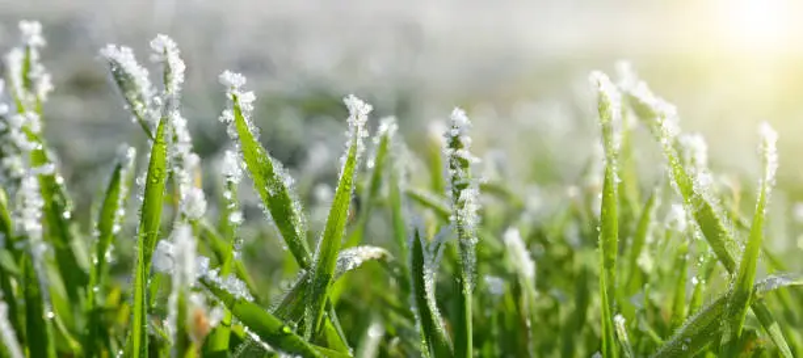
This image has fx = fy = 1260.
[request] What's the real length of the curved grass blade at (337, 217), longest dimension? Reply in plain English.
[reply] The object referred to as the curved grass blade at (337, 217) is roughly 5 centimeters long.
